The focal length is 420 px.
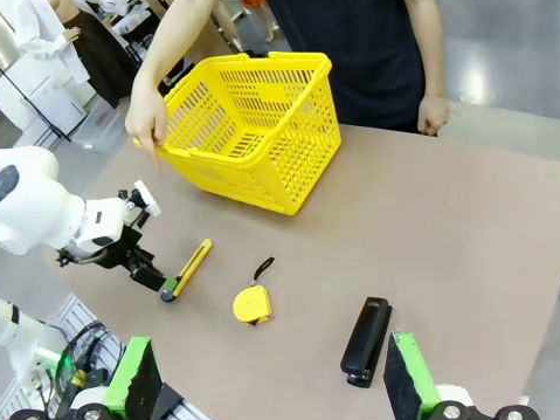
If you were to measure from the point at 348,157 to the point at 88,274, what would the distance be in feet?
2.127

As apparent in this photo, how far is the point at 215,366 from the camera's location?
0.636 metres

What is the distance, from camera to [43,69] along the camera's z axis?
11.731 feet

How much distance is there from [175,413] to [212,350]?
0.235 m

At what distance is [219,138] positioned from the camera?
938 millimetres

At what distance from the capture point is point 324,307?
623mm

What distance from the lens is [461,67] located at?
6.974 feet

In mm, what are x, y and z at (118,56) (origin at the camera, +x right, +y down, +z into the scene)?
(-922, -883, 2211)

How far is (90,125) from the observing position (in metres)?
3.666

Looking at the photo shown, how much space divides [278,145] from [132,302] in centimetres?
42.6

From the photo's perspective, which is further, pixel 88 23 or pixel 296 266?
pixel 88 23

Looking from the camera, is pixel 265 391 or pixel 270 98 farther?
pixel 270 98

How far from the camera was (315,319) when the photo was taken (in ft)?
2.023

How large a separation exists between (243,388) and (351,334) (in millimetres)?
190

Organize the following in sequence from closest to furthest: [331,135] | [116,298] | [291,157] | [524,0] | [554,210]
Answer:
1. [554,210]
2. [291,157]
3. [331,135]
4. [116,298]
5. [524,0]

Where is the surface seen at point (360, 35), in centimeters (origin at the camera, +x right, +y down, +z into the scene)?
(17.4, -37.1, 84.5)

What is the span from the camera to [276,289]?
0.680m

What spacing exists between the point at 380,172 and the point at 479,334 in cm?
33.7

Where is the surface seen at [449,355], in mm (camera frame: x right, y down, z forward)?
(220, 187, 499)

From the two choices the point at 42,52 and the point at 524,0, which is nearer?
the point at 42,52

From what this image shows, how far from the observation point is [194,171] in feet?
2.588

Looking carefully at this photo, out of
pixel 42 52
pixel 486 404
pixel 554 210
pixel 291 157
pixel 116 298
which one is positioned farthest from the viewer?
pixel 42 52

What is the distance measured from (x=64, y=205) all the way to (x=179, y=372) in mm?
328
